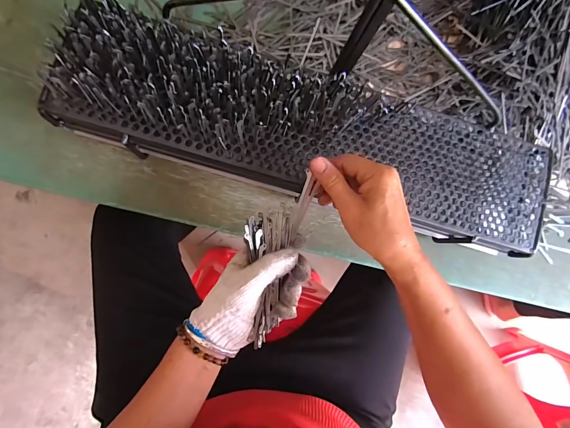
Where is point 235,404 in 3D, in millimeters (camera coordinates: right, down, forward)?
(-60, 231, 390)

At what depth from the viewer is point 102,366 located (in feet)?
1.58

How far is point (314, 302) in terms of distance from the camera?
1.930 ft

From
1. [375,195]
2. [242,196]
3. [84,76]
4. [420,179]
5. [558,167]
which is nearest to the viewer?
[375,195]

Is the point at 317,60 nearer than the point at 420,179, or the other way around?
the point at 420,179

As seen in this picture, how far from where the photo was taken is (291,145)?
1.246 ft

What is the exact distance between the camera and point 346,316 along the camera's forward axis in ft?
1.66

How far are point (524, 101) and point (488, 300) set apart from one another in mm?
862

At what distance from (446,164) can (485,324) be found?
1.02m

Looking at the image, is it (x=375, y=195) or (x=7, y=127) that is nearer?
(x=375, y=195)

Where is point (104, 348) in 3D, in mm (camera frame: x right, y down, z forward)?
(-271, 201, 485)

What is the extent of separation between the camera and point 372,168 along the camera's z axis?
28.9cm

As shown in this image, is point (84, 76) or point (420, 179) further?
point (420, 179)

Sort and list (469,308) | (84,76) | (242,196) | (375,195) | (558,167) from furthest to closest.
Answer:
(469,308)
(558,167)
(242,196)
(84,76)
(375,195)

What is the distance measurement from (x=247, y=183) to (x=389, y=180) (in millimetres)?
224

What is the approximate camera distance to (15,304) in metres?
0.96

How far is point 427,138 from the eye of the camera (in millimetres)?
402

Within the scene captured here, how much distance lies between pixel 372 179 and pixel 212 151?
7.23 inches

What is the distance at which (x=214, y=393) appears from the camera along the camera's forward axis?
40.4cm

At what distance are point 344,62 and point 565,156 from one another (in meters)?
0.44

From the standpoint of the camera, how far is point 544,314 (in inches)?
32.82

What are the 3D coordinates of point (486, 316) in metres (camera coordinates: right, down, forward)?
(0.721, 0.367, 1.141)

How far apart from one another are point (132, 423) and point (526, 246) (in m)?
0.49
